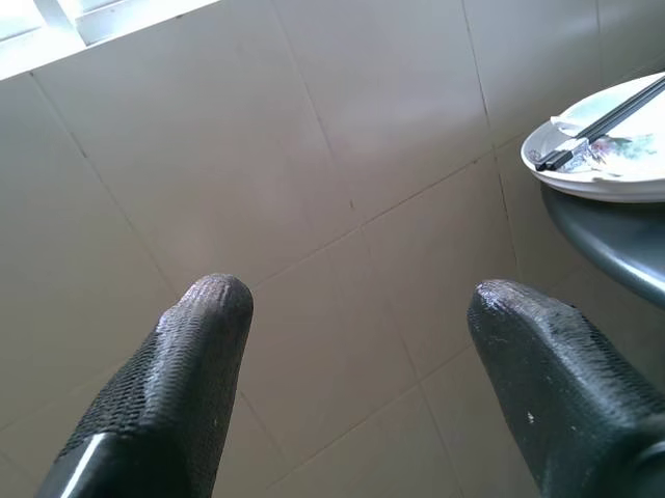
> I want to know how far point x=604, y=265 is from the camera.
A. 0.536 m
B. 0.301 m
B. 0.301 m
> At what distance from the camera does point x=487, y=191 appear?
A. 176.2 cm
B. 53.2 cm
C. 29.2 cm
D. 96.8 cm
B. 53.2 cm
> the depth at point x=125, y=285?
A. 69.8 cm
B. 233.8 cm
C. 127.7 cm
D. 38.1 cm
D. 38.1 cm
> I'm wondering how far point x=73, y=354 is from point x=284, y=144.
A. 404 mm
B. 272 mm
B. 272 mm
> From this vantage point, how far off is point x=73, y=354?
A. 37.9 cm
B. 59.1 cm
A. 37.9 cm
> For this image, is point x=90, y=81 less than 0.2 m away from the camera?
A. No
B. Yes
A. No
